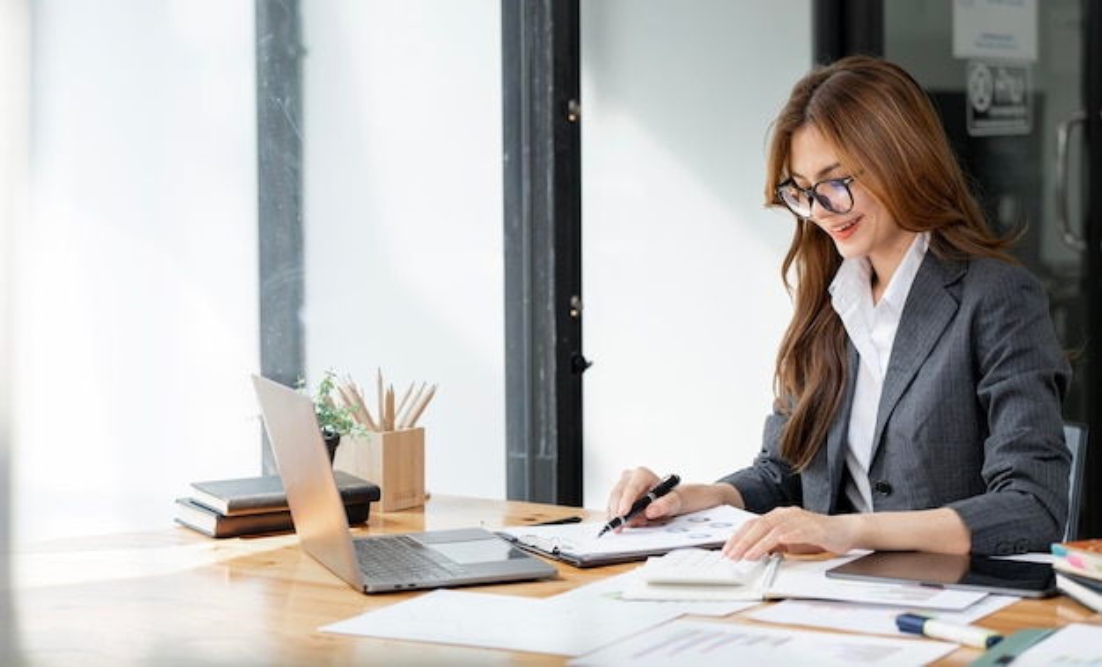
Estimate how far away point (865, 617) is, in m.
1.76
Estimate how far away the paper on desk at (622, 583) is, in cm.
186.7
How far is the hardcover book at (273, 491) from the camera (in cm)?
250.8
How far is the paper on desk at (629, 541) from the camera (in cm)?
223.4
